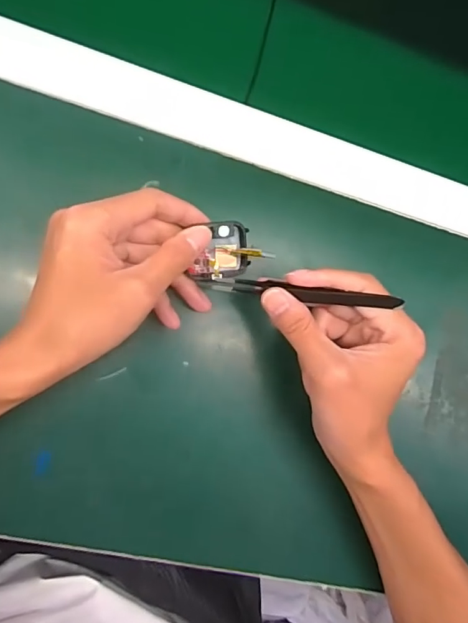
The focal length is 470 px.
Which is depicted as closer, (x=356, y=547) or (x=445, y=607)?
(x=445, y=607)

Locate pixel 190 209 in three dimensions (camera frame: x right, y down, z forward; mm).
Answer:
(-29, -67, 304)

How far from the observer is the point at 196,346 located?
364 mm

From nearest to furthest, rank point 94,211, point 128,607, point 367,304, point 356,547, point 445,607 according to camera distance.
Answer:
point 94,211 < point 367,304 < point 445,607 < point 356,547 < point 128,607

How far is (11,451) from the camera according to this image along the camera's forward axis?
1.047ft

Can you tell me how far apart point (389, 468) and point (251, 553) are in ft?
0.421

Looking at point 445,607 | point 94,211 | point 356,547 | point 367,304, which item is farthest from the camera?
point 356,547

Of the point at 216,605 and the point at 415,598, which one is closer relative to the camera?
the point at 415,598

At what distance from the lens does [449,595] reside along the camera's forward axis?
32.2 cm

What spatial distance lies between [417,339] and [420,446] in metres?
0.138

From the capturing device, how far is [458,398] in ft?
1.264

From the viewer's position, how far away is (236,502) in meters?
0.355

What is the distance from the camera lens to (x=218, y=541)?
1.145 feet

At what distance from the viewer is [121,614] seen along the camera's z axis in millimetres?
418

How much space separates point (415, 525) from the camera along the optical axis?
0.312m

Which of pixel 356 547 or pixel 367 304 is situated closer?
pixel 367 304

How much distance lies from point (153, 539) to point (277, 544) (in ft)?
0.312

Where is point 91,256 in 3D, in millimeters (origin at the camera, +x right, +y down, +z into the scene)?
(-80, -31, 263)

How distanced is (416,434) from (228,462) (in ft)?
0.520

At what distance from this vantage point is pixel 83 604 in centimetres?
41.2

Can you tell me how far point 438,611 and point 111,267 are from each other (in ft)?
1.062

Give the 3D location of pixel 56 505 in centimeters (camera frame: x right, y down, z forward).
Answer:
(-12.4, 13.6, 32.6)

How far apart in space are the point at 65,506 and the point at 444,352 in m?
0.314
